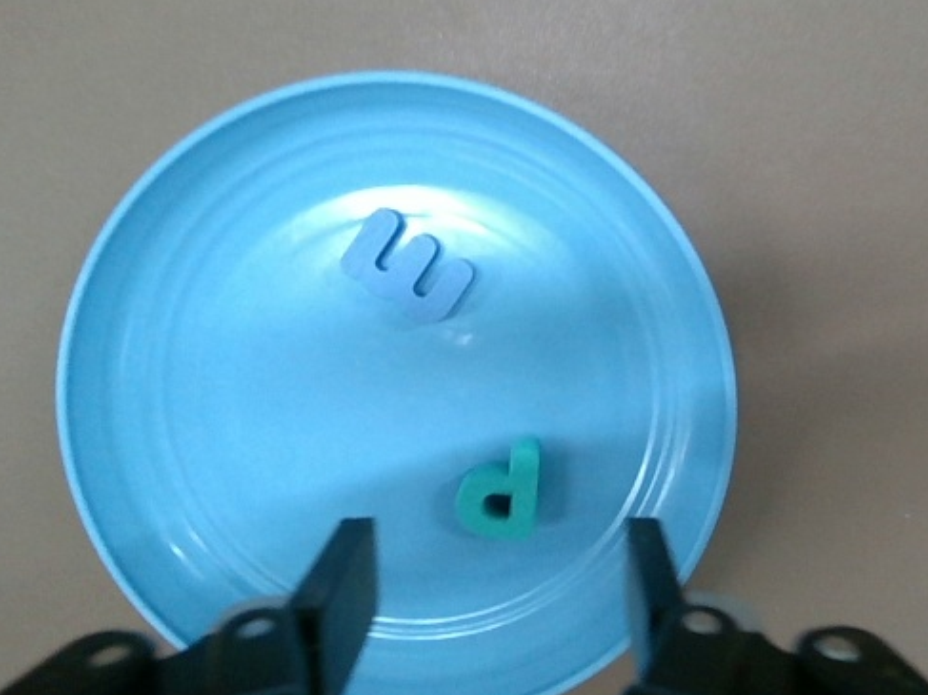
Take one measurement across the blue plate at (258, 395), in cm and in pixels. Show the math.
Real size ≈ 19.7 cm
Edges: (88, 257), (712, 527)
Size in pixels = √((712 - 88)² + (527 - 257)²) = 680 px
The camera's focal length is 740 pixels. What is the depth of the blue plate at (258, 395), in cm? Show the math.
Distance = focal length × real size / size in pixels = 740 × 19.7 / 680 = 21.4 cm
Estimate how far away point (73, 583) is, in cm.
24.7
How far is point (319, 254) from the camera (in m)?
0.228
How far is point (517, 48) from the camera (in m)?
0.226
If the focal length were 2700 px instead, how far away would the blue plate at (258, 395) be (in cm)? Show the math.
Distance = focal length × real size / size in pixels = 2700 × 19.7 / 680 = 78.2 cm
